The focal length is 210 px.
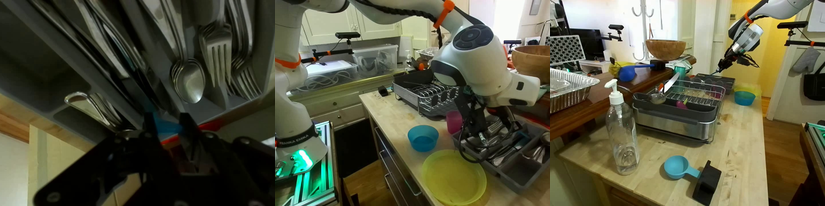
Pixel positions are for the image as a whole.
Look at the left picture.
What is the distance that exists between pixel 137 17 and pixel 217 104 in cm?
21.3

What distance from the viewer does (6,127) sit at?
5.415 feet

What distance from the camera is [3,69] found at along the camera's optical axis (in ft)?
0.612

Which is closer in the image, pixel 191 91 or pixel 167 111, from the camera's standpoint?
pixel 191 91

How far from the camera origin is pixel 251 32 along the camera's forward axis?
23.2 cm

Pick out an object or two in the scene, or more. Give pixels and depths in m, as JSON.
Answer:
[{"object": "blue plastic knife", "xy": [167, 127], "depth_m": 0.165}]

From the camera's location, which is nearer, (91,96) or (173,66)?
(91,96)

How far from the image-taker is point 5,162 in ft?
5.250

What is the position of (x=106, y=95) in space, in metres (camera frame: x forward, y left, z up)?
(0.223, 0.033, 0.008)

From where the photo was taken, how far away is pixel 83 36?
0.189 m

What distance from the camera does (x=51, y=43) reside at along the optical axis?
0.518 ft

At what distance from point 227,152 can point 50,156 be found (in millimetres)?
720

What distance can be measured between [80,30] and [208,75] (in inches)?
7.16

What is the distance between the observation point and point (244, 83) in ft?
1.014

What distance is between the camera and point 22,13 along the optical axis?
0.444 ft

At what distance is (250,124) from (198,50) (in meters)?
0.296

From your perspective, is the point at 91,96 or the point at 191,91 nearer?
the point at 91,96

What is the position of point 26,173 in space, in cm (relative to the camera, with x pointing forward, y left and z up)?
(174.4, 94.1, -60.2)
